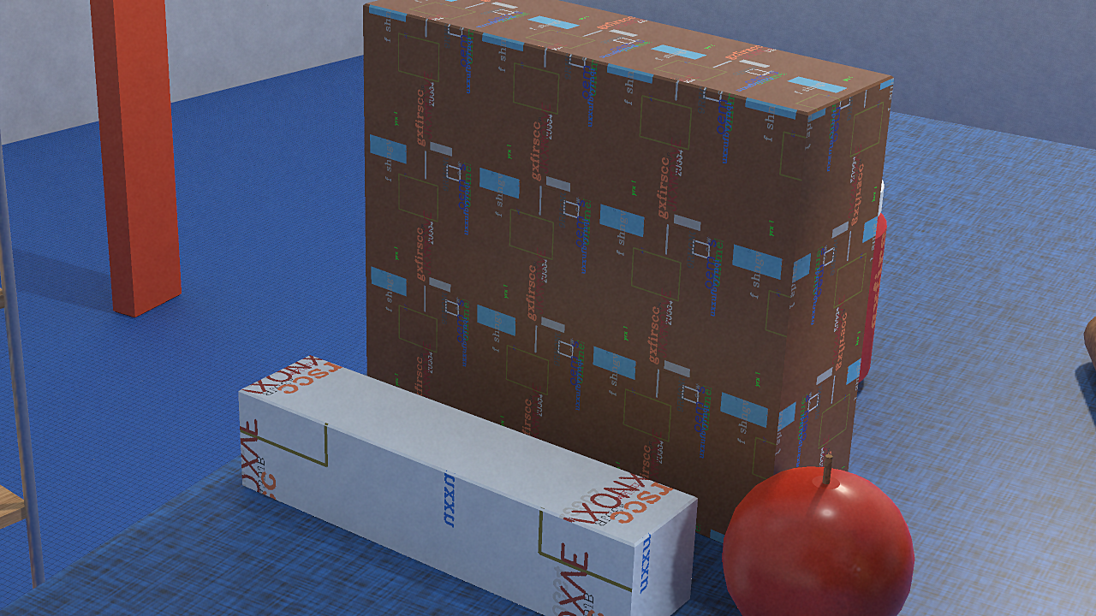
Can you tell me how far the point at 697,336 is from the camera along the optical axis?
64.8 centimetres

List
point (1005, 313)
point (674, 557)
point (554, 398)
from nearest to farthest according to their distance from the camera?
point (674, 557) → point (554, 398) → point (1005, 313)

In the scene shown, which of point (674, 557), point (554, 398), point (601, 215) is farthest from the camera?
point (554, 398)

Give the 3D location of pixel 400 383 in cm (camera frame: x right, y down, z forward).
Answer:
(-6.3, 3.3, 75.7)

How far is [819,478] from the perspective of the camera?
0.598m

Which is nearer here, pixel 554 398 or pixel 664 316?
pixel 664 316

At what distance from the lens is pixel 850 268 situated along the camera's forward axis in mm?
649

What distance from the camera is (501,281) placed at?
701 mm

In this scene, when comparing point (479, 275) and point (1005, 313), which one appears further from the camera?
point (1005, 313)

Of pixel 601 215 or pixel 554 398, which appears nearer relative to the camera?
pixel 601 215

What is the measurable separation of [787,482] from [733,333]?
0.064 metres

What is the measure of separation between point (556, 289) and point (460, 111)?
0.079m

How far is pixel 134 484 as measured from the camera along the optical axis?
2521mm

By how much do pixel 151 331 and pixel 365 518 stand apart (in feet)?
7.887

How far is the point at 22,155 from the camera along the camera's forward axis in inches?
148.42

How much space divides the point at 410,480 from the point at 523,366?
3.43 inches

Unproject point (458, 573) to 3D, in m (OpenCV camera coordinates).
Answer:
(-0.033, 0.097, 0.642)

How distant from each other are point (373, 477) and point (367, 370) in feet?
0.398

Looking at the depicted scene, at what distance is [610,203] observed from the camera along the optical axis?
0.654 m

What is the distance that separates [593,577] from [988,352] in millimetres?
311

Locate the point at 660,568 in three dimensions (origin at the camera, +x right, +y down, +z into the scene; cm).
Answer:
(3.9, 9.0, 60.9)

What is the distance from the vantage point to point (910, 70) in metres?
4.114

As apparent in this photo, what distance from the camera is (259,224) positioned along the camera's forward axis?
3450 mm
